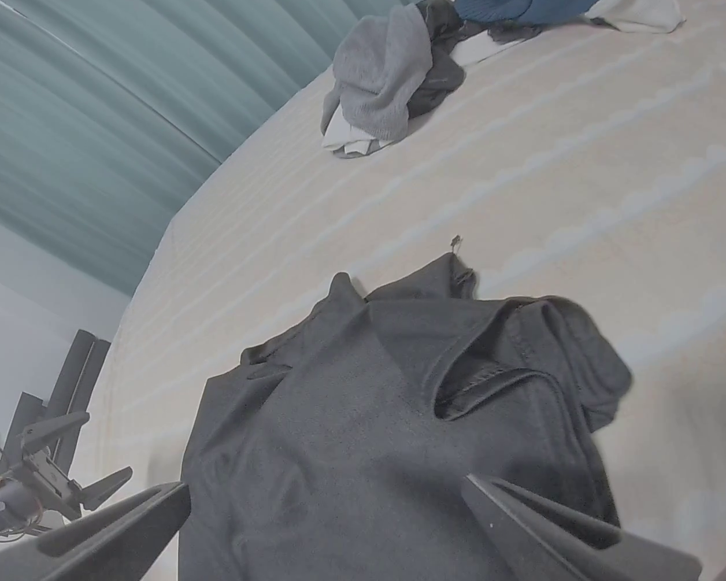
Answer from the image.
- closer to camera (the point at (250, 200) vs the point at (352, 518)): the point at (352, 518)
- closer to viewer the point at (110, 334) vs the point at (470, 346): the point at (470, 346)
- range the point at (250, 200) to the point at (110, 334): 228.3 centimetres
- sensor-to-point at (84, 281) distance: 184.8 centimetres
